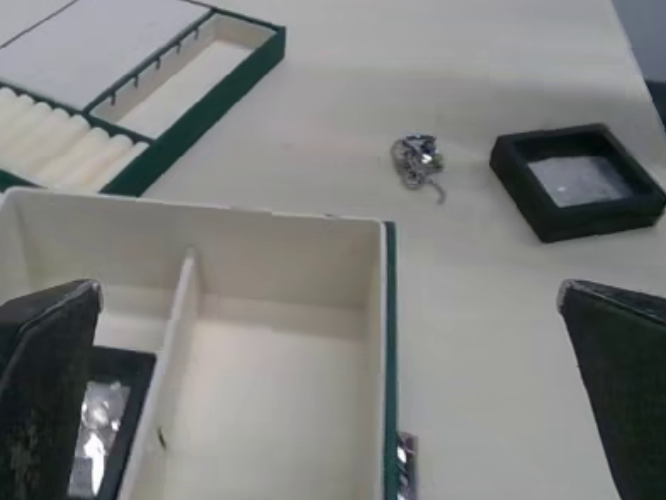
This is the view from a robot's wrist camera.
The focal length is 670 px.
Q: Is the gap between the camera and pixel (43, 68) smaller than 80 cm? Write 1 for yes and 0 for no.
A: 1
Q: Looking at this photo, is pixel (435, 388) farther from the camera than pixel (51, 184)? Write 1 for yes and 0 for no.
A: 0
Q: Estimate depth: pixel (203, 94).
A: around 42.5 cm
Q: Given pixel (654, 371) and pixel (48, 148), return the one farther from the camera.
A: pixel (48, 148)
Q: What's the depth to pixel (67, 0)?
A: around 51.6 cm
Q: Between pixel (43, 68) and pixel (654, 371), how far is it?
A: around 42.2 cm
